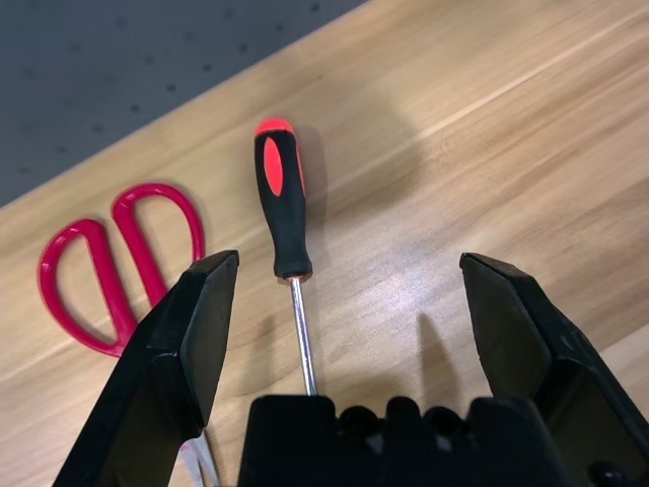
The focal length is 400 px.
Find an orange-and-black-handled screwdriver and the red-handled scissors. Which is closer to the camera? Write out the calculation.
Orange-and-black-handled screwdriver: at (280, 182), depth ≈ 20.5 cm
Red-handled scissors: at (86, 227), depth ≈ 22.6 cm
Comparison: 20.5 < 22.6
Answer: orange-and-black-handled screwdriver
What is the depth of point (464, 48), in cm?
23.1
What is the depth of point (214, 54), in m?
0.219
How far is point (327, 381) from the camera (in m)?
0.194
